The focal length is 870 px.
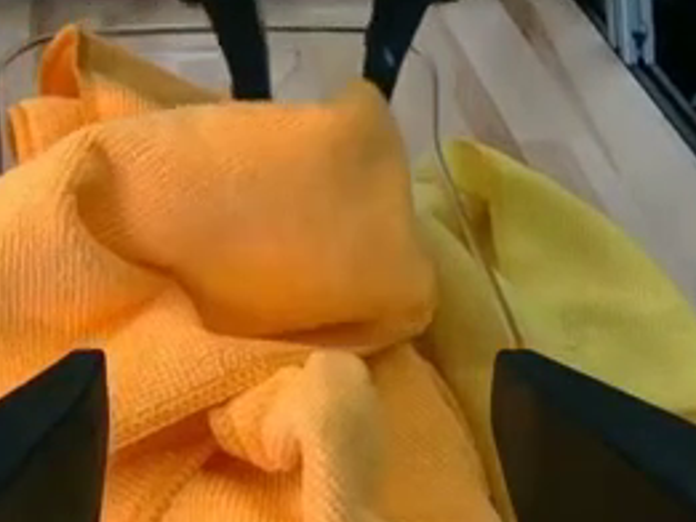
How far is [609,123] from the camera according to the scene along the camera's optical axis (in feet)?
1.691

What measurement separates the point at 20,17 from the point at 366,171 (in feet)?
1.176

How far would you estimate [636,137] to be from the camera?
510mm

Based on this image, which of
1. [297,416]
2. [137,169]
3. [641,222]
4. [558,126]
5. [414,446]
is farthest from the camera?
[558,126]

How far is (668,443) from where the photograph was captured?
0.274 ft

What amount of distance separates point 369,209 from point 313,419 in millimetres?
71

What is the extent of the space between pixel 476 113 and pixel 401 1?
0.805ft

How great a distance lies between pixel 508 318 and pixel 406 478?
0.132 meters

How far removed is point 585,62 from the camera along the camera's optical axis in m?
0.557

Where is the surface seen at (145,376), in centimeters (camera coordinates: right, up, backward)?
(-5.5, -3.1, -22.7)

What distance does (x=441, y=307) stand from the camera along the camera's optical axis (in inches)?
14.06

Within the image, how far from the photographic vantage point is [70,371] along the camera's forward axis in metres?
0.094

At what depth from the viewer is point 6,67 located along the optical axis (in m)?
0.474

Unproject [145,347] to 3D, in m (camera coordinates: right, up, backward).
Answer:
(-0.055, -0.024, -0.231)

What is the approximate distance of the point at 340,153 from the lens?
0.242 m

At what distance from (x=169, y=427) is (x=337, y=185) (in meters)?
0.081

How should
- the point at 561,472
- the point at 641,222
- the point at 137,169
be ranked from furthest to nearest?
the point at 641,222 > the point at 137,169 > the point at 561,472

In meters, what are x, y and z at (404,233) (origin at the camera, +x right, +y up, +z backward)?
(0.016, 0.009, -0.262)

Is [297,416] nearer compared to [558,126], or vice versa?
[297,416]

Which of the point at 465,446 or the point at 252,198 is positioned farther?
the point at 465,446

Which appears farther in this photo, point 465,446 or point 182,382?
point 465,446

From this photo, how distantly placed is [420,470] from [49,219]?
12.3cm

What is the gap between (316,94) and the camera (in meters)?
0.495
